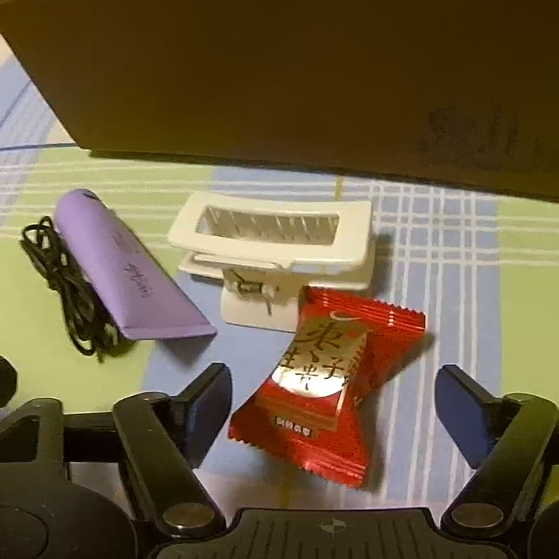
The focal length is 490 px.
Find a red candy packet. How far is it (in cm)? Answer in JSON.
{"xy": [350, 339], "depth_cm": 16.5}
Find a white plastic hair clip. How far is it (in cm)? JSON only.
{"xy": [266, 247], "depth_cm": 19.1}
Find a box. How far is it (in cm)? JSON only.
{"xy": [226, 16], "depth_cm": 16.7}
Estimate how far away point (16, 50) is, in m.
0.204
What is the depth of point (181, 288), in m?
0.221
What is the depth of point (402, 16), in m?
0.151
